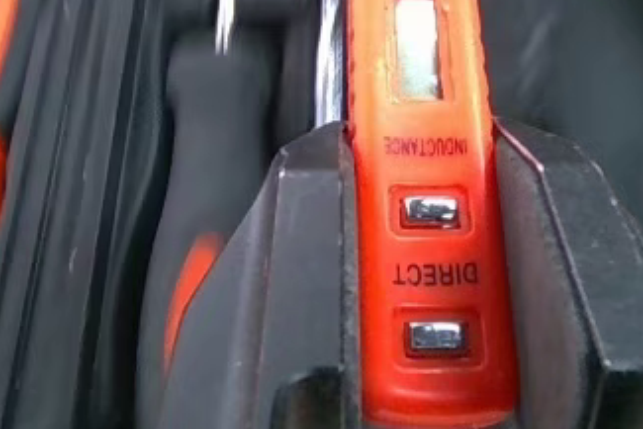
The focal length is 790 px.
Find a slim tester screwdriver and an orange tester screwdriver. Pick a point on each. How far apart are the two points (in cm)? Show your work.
Slim tester screwdriver: pixel (414, 84), depth ≈ 9.2 cm
Orange tester screwdriver: pixel (418, 125), depth ≈ 8.9 cm
Difference across the image ≈ 0.5 cm
Depth difference = 9.2 − 8.9 = 0.3 cm
Straight-line distance = √(difference across the image² + depth difference²) = √(0.5² + 0.3²) = 0.6 cm
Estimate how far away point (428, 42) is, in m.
0.094
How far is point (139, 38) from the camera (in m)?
0.169
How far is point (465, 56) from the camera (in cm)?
9.3
